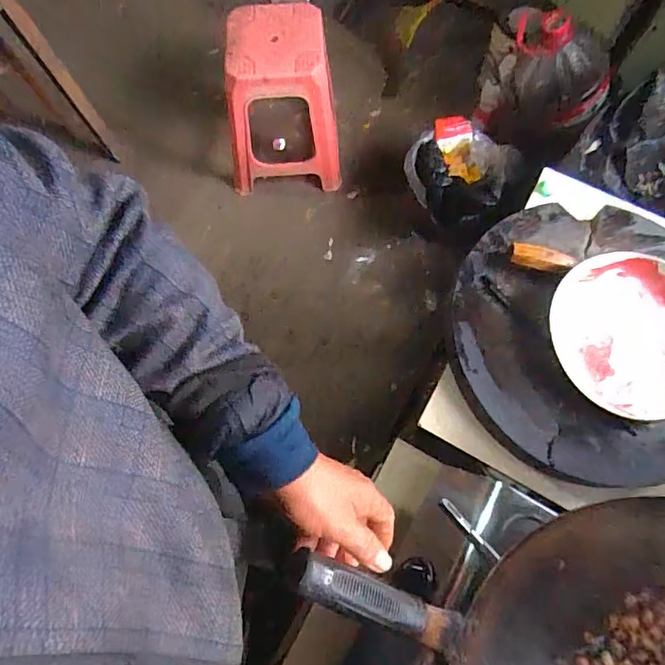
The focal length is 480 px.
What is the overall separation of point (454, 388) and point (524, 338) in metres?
0.10

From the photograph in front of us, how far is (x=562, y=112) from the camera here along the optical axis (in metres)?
1.42

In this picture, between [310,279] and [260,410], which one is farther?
[310,279]

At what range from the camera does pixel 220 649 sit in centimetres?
30.8

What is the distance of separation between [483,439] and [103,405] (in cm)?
47.1

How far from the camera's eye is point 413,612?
15.52 inches

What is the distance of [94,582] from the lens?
0.24 metres

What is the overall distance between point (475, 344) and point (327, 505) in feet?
1.02

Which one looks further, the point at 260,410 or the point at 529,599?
the point at 529,599

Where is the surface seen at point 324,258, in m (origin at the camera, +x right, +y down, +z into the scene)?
(-0.031, -0.251, 1.617)

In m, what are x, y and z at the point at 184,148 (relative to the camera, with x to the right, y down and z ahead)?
(-0.514, -0.641, 1.632)

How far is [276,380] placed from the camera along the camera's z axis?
0.39m

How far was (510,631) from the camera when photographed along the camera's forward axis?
1.492ft

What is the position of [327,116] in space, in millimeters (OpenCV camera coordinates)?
(-16, -631, 1390)

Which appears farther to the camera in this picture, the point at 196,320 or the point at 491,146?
the point at 491,146

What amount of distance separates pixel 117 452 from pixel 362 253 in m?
1.36

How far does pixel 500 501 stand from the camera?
56.5 centimetres

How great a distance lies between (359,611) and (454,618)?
3.88 inches

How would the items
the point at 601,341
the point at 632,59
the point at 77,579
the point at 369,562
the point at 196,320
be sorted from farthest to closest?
the point at 632,59 → the point at 601,341 → the point at 369,562 → the point at 196,320 → the point at 77,579

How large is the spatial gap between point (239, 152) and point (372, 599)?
145.8cm

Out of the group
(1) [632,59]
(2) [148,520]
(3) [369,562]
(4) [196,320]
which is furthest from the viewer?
(1) [632,59]

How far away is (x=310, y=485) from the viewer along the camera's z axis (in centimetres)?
38.5

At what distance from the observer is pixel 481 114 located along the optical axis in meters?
1.58
